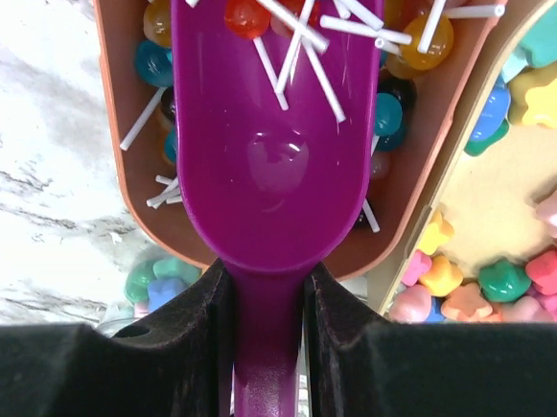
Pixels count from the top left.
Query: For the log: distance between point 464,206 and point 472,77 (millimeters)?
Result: 80mm.
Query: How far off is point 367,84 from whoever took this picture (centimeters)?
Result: 10.4cm.
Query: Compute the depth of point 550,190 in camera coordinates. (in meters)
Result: 0.156m.
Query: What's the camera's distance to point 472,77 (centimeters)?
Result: 10.2cm.
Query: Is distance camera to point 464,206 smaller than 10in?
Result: Yes.
